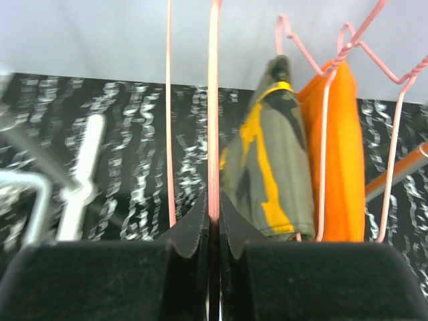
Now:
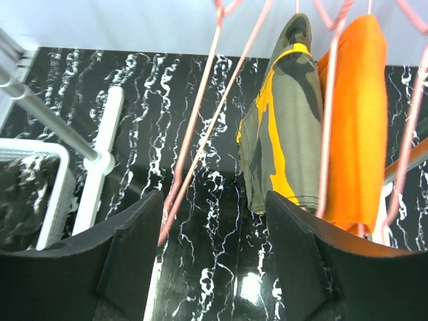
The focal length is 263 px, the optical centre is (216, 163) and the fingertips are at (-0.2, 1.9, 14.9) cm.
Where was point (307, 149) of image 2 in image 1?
[297, 178]
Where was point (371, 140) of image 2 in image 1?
[352, 169]
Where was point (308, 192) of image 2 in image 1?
[302, 219]
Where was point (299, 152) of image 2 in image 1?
[291, 181]
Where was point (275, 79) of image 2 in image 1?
[262, 113]
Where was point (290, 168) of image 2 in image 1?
[284, 197]
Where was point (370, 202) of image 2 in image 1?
[358, 226]
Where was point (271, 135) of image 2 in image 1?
[261, 165]
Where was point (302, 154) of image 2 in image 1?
[294, 183]
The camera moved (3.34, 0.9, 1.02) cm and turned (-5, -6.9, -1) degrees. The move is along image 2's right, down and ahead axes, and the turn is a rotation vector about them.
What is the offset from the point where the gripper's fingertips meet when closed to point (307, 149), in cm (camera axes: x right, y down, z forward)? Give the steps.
Same point in image 1: (297, 178)
Lens distortion: small
With the camera's turn undone = (297, 178) rotated by (5, 6.9, 1) degrees = (333, 157)
Shift in x = 333 - 307 = 26 px
Pixels from centre = 333 - 216 = 117 px
Depth = (focal length * move right - pixels from centre * move ahead) / shift = (263 * 3.34 - 117 * 1.02) / 26 = (878.42 - 119.34) / 26 = 759.08 / 26 = 29.2 cm
Right of the camera = (x - centre x) * depth / focal length = (307 - 216) * 29.2 / 263 = 10.1 cm
Down from the camera = (y - centre y) * depth / focal length = (149 - 163) * 29.2 / 263 = -1.6 cm
From the fingertips = (right, down, depth) - fingertips = (10.1, -1.6, 29.2) - (-0.2, 1.9, 14.9) = (10.3, -3.5, 14.3) cm
Between the fingers? no
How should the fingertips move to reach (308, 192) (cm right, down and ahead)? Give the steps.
Same point in image 1: (302, 219)
Lens distortion: small
With the camera's turn undone = (302, 219) rotated by (5, 6.9, 1) degrees = (336, 199)
Shift in x = 336 - 308 = 28 px
Pixels from centre = 336 - 216 = 120 px
Depth = (focal length * move right - pixels from centre * move ahead) / shift = (263 * 3.34 - 120 * 1.02) / 28 = (878.42 - 122.4) / 28 = 756.02 / 28 = 27.0 cm
Right of the camera = (x - centre x) * depth / focal length = (308 - 216) * 27.0 / 263 = 9.4 cm
Down from the camera = (y - centre y) * depth / focal length = (192 - 163) * 27.0 / 263 = 3.0 cm
From the fingertips = (right, down, depth) - fingertips = (9.4, 3.0, 27.0) - (-0.2, 1.9, 14.9) = (9.6, 1.1, 12.1) cm
Between the fingers? no
